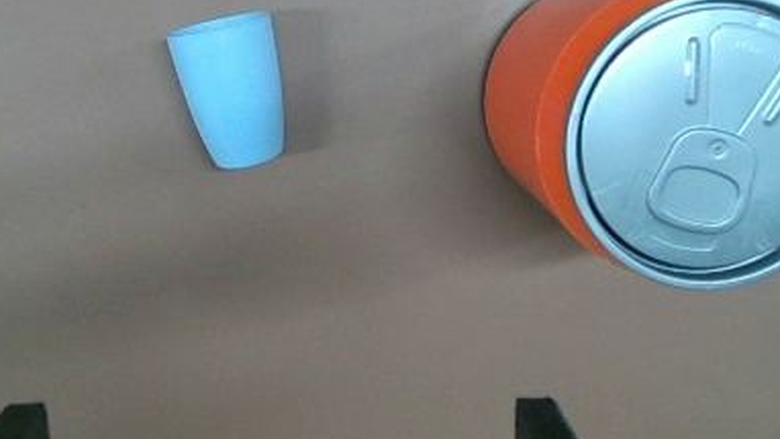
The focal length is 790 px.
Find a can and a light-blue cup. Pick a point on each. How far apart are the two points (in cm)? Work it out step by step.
Can: pixel (683, 119), depth ≈ 42.3 cm
Light-blue cup: pixel (223, 58), depth ≈ 56.2 cm
Difference across the image ≈ 27.0 cm
Depth difference = 56.2 − 42.3 = 13.9 cm
Distance = √(difference across the image² + depth difference²) = √(27.0² + 13.9²) = 30.4 cm
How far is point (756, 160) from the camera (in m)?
0.426
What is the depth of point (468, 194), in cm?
63.8
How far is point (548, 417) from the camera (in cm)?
13.7
